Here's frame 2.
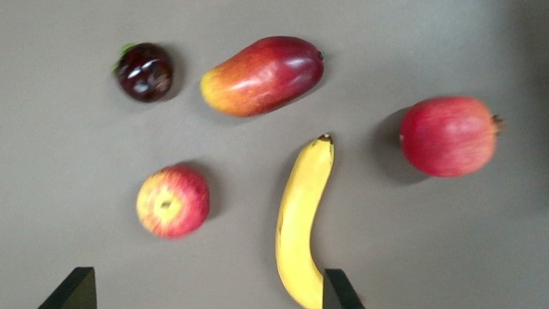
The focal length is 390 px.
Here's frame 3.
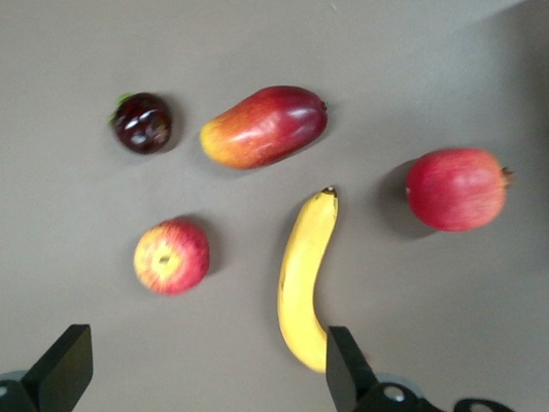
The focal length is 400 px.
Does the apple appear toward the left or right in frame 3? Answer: left
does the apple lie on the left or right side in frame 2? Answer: left
